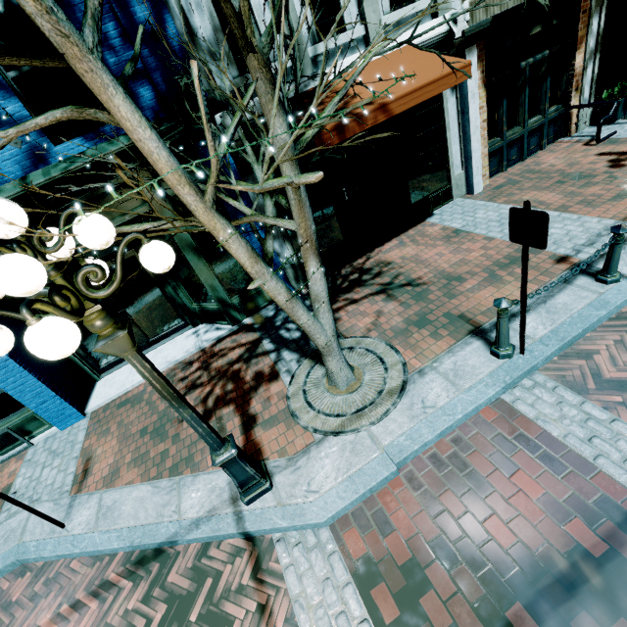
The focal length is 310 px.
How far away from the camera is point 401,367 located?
4.54 m

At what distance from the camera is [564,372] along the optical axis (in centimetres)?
381

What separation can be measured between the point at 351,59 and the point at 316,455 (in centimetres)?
676

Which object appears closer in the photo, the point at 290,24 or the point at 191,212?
the point at 191,212

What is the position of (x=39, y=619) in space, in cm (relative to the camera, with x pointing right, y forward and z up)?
(-324, 371, -362)

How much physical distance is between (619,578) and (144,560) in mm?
4733

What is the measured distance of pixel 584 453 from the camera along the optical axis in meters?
3.11

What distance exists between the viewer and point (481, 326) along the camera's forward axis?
15.3 ft

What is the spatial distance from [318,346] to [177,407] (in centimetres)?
189

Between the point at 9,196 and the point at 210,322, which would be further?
the point at 210,322

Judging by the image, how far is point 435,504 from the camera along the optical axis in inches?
126

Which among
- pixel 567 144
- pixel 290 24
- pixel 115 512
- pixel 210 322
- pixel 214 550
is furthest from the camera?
pixel 567 144

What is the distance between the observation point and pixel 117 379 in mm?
6992

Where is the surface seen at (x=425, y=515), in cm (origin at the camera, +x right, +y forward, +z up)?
(113, 316, -204)

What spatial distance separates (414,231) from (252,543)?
6.99 metres

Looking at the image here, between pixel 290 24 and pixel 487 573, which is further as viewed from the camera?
pixel 290 24

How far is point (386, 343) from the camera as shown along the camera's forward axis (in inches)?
198

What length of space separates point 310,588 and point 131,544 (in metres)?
2.37

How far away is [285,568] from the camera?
3.23 meters

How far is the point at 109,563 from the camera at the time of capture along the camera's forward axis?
3945 mm

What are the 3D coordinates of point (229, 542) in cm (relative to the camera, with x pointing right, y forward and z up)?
(-97, 363, -265)

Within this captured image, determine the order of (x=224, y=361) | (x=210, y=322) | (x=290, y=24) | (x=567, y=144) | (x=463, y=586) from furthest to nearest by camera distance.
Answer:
1. (x=567, y=144)
2. (x=210, y=322)
3. (x=224, y=361)
4. (x=290, y=24)
5. (x=463, y=586)

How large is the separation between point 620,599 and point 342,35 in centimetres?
822
